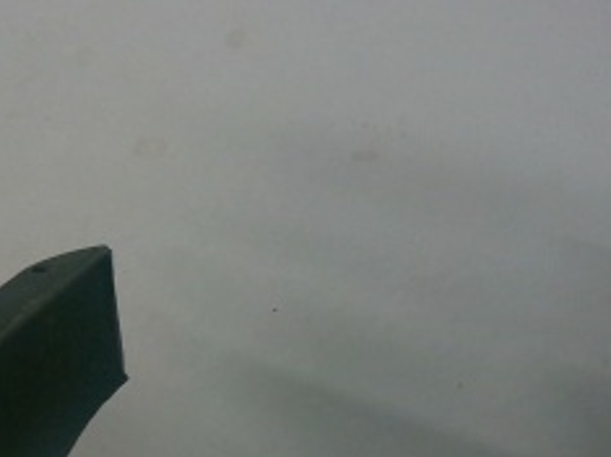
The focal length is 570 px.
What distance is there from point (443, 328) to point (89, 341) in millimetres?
72

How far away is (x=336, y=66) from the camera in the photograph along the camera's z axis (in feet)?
0.52

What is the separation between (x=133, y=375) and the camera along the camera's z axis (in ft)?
0.42

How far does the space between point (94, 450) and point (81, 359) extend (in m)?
0.05

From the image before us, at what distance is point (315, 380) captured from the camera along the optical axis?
12.1 centimetres

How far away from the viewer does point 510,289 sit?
0.401 feet

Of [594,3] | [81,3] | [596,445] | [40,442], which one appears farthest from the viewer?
[81,3]

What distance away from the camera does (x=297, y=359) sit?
0.12 m

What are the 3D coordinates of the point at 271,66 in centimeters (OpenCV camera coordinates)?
(-0.9, -4.7, 16.3)

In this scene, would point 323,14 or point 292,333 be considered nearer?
point 292,333

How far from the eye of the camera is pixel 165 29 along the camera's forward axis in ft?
0.58

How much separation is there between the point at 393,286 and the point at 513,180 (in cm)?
4.0

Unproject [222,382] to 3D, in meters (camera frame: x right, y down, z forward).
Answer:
(-0.018, 0.034, 0.125)

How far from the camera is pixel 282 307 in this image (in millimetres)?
130

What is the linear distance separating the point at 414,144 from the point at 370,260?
3.4 centimetres

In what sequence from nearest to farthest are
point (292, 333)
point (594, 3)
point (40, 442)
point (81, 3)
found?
point (40, 442) → point (292, 333) → point (594, 3) → point (81, 3)

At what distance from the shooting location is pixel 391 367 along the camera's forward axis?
0.12m

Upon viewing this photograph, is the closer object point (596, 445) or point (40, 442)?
point (40, 442)

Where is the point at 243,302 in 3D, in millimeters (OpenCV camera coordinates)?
(-14, 17, 132)

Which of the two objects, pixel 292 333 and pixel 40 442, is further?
pixel 292 333

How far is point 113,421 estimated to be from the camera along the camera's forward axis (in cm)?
12.5

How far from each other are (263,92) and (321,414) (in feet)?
0.29

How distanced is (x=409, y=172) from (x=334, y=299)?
0.123 ft
